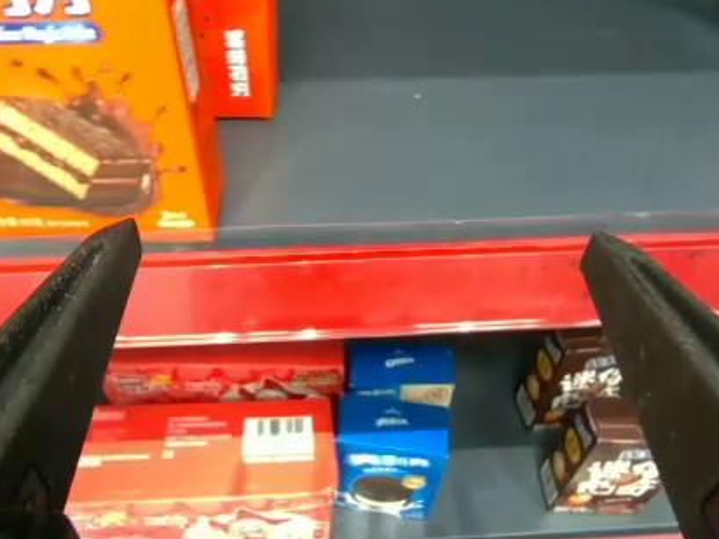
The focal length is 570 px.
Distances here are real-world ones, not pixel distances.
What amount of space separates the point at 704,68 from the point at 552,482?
38.8 cm

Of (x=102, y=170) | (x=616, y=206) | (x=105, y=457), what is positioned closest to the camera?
(x=102, y=170)

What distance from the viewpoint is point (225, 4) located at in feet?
0.822

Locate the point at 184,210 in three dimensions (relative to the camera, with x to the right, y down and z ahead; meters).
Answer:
(-0.067, -0.022, 0.213)

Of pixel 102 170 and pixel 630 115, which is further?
pixel 630 115

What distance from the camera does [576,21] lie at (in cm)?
39.2

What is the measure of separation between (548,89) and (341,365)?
282 mm

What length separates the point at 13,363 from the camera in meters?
0.081

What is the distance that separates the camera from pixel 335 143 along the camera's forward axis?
279 millimetres

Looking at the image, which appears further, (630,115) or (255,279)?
(630,115)

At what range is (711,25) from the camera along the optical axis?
0.398 meters

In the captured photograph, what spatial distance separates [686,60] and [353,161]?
231mm

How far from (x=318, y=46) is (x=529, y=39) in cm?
13.4

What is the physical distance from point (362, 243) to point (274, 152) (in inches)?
2.75

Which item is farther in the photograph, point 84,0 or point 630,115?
point 630,115

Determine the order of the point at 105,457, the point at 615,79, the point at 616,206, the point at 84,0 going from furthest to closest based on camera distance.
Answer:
the point at 105,457 → the point at 615,79 → the point at 616,206 → the point at 84,0

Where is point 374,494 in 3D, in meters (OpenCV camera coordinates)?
(0.013, 0.208, 0.524)

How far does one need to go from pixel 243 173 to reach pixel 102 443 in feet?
0.960

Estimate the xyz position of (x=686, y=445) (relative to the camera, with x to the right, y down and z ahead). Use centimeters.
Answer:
(5.0, 2.7, 9.1)

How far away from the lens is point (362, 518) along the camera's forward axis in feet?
1.807

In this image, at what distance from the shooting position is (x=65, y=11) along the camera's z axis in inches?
6.24

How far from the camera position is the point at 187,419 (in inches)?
17.95

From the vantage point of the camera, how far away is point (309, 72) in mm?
329
